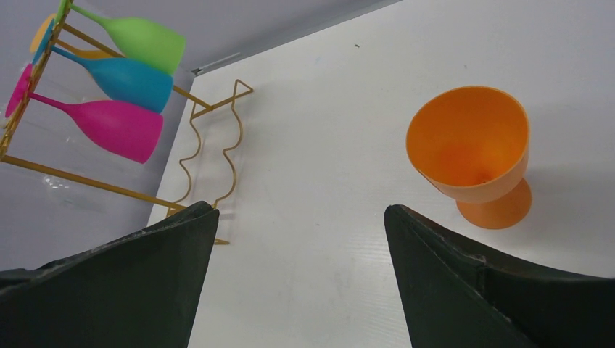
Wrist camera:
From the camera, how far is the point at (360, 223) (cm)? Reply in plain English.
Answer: The camera sees the point at (360, 223) at a depth of 43.7 cm.
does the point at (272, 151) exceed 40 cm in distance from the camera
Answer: Yes.
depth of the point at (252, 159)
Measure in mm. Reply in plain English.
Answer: In camera coordinates, the point at (252, 159) has a depth of 619 mm.
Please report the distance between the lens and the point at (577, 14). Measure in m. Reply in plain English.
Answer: In camera coordinates, the point at (577, 14) has a depth of 0.366 m.
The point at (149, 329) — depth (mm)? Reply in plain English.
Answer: In this image, the depth of the point at (149, 329) is roughly 86 mm.
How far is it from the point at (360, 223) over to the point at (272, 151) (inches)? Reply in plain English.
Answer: The distance from the point at (360, 223) to the point at (272, 151) is 9.4 in.
